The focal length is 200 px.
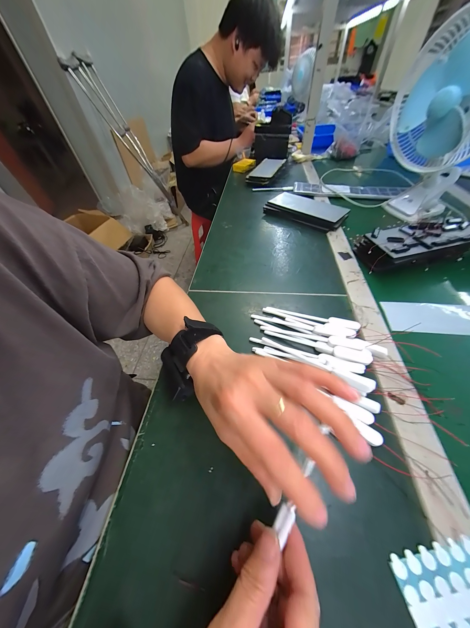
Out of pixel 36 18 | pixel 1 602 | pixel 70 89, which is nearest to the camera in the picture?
pixel 1 602

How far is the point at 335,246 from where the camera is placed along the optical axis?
45.3 centimetres

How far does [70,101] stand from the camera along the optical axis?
130.3 cm

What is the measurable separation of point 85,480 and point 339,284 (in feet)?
1.48

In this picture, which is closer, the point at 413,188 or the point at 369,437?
the point at 369,437

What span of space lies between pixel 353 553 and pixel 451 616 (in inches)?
2.65

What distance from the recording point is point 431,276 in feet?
1.37

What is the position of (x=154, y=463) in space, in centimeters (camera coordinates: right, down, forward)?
(-9.0, 16.8, 22.4)

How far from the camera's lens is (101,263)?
236 mm

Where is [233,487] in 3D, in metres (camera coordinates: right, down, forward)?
(-0.002, 0.181, 0.208)

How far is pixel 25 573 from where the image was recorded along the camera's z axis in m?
0.16

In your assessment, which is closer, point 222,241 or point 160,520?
point 160,520

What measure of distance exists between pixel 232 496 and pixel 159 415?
0.12 metres

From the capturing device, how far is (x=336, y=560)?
0.17 m

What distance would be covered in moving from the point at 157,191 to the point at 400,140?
1897mm

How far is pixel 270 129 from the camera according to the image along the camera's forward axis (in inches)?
30.67

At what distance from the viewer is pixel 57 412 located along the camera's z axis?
0.611 ft

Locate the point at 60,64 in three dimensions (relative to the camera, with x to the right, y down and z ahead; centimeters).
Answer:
(-104.2, -148.6, 119.0)

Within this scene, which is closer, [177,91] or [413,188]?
[413,188]

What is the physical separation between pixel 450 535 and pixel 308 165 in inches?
39.05

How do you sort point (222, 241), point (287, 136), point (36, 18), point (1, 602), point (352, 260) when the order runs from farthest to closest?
point (36, 18) → point (287, 136) → point (222, 241) → point (352, 260) → point (1, 602)

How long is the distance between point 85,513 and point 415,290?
0.67m

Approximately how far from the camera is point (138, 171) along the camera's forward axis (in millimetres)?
1776
